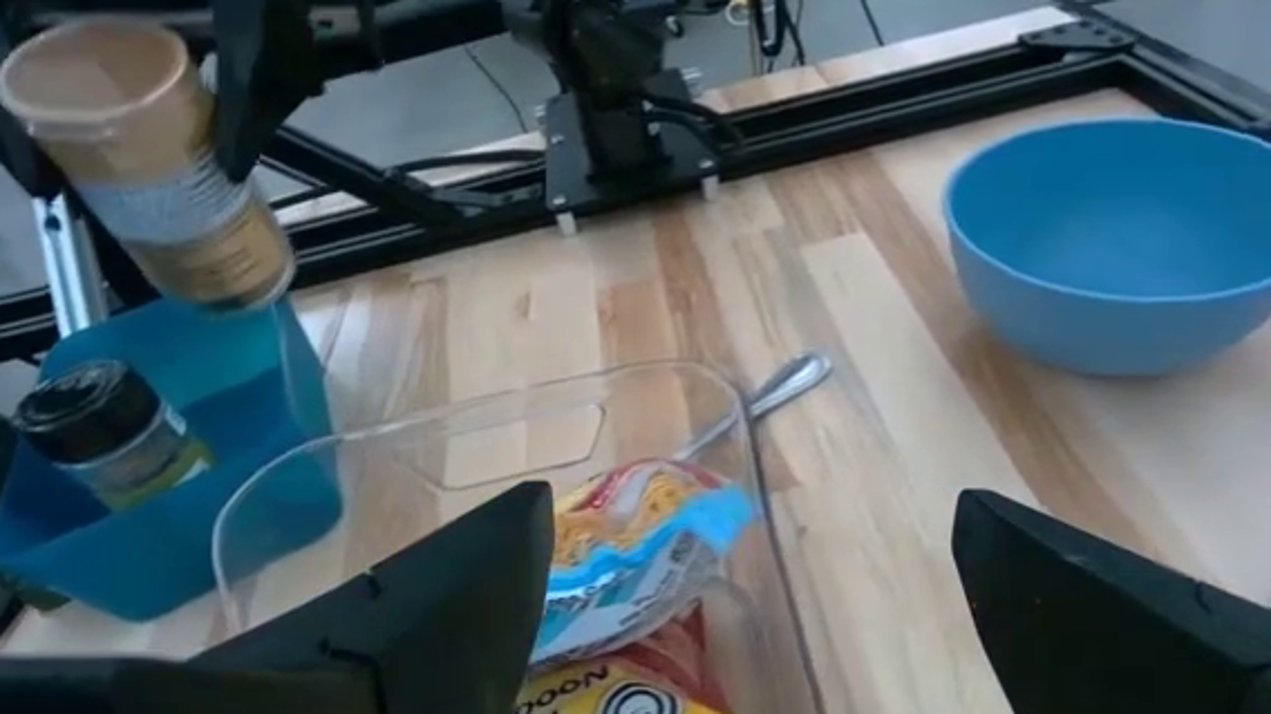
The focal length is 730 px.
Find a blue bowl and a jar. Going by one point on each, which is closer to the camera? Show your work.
Blue bowl: at (1144, 229), depth ≈ 36.6 cm
Jar: at (95, 419), depth ≈ 29.0 cm
Comparison: 29.0 < 36.6
Answer: jar
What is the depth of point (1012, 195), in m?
0.37
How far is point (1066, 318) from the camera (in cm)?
29.1
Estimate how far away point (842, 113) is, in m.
0.57
